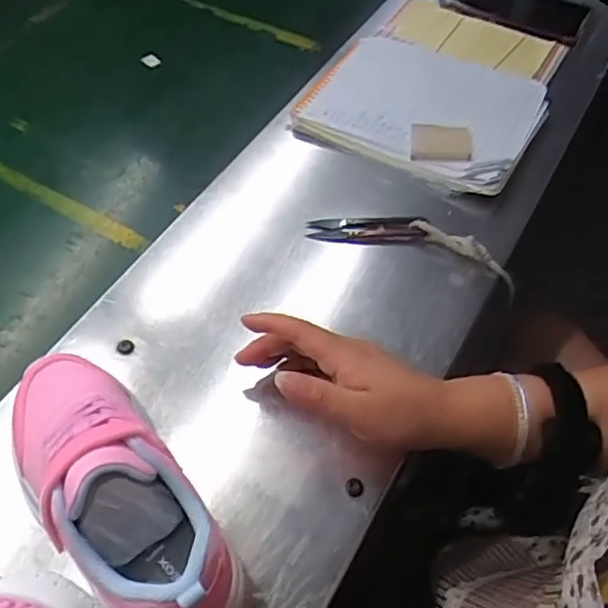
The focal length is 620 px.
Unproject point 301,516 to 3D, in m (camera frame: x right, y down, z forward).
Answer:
(-0.002, 0.136, 0.395)

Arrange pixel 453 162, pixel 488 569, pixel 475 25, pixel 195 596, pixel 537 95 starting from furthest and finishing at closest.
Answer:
1. pixel 475 25
2. pixel 537 95
3. pixel 453 162
4. pixel 488 569
5. pixel 195 596

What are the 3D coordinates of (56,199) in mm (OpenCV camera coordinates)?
(-236, -100, 589)

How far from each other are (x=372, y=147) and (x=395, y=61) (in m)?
0.124

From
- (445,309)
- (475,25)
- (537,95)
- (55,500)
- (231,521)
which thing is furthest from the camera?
(475,25)

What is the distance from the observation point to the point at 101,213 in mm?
579

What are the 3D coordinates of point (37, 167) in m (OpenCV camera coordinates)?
(-0.264, -0.136, 0.612)

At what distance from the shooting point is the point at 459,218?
1.812 feet

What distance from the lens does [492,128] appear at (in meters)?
0.593

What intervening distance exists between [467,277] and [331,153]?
0.574ft

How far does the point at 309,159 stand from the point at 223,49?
10.62 inches

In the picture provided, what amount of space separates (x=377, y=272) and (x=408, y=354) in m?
0.078

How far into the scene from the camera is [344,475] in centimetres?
41.3

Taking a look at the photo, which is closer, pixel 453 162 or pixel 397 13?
pixel 453 162

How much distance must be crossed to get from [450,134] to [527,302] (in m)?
0.204

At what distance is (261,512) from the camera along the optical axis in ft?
1.307

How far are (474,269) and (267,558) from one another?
281 millimetres

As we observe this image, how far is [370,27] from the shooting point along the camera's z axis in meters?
0.698

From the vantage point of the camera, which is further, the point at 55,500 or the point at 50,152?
the point at 50,152

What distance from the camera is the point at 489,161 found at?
1.829ft

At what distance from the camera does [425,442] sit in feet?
1.257

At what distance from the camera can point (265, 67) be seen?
0.756m
